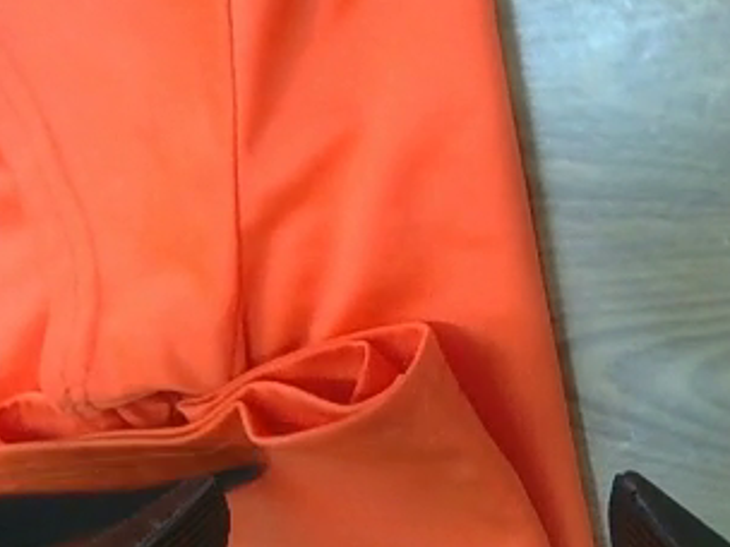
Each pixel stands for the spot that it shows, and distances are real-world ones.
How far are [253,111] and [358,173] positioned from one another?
3.2 centimetres

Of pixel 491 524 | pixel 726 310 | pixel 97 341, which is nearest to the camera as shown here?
pixel 726 310

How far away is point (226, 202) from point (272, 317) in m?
0.032

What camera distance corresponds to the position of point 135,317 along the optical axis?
0.268 m

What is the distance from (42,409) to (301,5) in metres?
0.143

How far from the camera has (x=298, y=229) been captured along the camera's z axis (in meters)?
0.248

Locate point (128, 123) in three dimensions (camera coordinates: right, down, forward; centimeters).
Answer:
(-6.5, -4.1, 27.3)

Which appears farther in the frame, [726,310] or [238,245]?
[238,245]

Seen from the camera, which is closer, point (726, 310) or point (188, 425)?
point (726, 310)

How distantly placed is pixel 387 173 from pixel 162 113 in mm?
73

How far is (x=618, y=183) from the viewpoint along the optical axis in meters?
0.213

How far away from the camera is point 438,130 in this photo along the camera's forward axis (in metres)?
0.226

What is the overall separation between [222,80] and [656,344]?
0.130 m

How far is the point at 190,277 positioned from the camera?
10.28 inches

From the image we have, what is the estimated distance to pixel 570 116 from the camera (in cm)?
21.6

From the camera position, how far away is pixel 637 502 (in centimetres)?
12.6

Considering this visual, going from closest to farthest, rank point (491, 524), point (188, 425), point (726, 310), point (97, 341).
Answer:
point (726, 310)
point (491, 524)
point (188, 425)
point (97, 341)

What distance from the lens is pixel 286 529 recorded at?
25.7 centimetres

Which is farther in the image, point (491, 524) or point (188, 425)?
point (188, 425)

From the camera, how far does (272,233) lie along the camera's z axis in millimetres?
251

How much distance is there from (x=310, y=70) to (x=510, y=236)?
66mm

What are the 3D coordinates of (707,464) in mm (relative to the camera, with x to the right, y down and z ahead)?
(80, 44, 211)

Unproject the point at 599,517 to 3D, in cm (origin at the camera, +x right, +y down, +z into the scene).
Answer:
(5.8, 6.1, 22.7)
